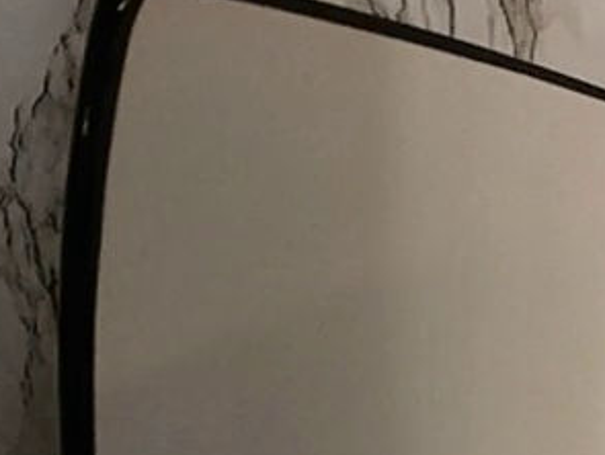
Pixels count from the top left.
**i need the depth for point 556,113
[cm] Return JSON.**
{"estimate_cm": 15.8}

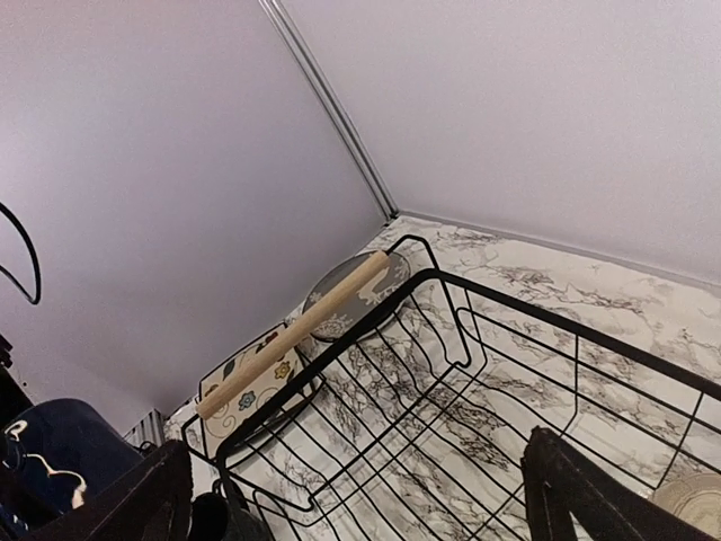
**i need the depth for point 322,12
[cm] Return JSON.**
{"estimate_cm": 62.5}

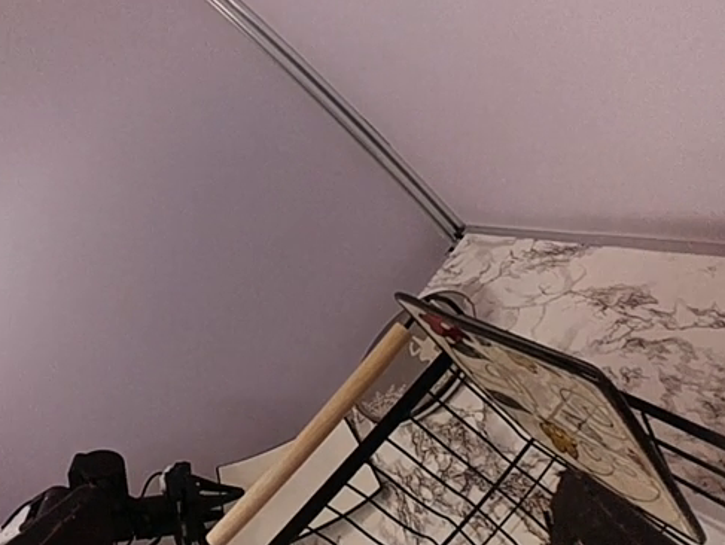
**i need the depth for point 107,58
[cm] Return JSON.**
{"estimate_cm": 70.4}

